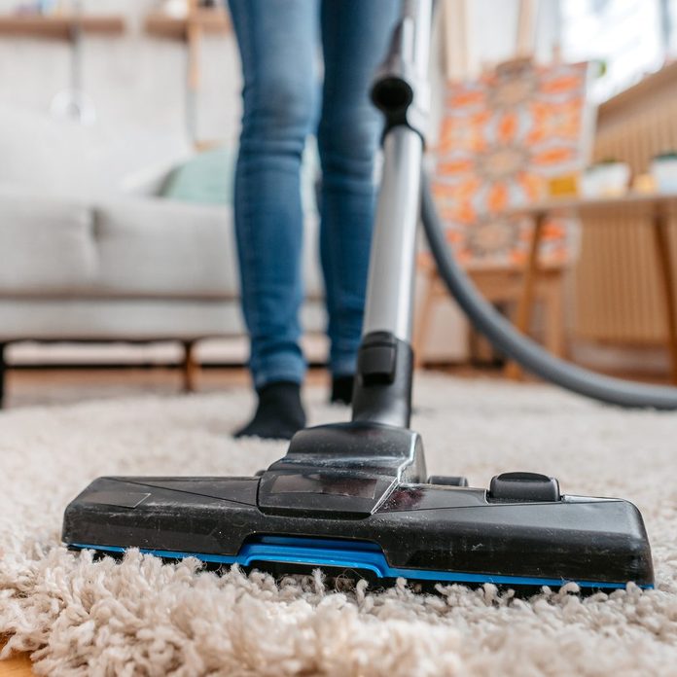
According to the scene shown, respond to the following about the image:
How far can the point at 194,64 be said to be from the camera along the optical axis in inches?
132

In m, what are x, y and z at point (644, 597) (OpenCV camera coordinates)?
(0.13, 0.11, 0.31)

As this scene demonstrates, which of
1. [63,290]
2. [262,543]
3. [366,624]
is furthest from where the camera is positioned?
[63,290]

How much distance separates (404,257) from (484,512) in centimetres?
29

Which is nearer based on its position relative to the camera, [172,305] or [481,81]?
[172,305]

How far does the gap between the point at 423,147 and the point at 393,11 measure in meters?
0.38

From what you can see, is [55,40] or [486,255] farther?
[55,40]

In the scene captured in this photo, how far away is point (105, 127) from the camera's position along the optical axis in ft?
7.65

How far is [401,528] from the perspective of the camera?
32 cm

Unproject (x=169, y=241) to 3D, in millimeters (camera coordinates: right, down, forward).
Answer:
(-359, -206, 1485)

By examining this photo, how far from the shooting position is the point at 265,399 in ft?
2.81

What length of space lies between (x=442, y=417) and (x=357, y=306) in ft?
0.76

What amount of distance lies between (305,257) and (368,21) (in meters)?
0.73

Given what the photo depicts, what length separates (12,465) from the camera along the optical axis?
0.65 m

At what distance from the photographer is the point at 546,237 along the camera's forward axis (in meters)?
2.13

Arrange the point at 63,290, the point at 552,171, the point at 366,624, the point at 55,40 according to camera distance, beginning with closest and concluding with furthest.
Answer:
the point at 366,624 < the point at 63,290 < the point at 552,171 < the point at 55,40

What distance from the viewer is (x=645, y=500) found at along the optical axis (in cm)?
52

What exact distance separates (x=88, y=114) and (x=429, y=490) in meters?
3.37

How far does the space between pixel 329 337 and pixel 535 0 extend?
2.54 metres

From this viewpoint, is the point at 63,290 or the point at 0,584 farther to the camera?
the point at 63,290

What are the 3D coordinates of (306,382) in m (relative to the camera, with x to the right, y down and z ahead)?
(-0.09, 0.13, 2.09)

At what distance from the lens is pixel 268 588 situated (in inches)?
13.3

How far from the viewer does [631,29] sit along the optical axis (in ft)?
8.66
